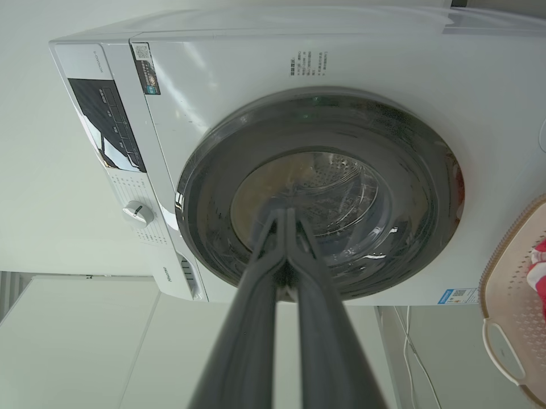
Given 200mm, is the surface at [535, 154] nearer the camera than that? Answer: no
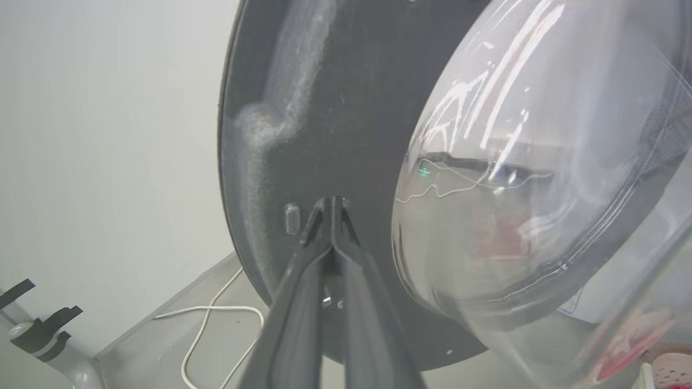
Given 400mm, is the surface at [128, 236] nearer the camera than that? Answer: no
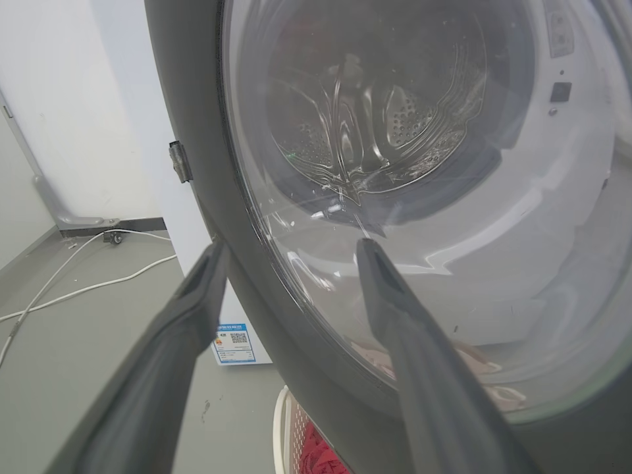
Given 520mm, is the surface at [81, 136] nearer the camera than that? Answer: no
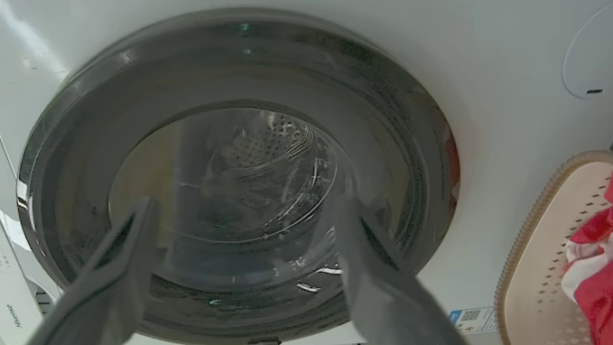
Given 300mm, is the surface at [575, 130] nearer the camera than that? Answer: no
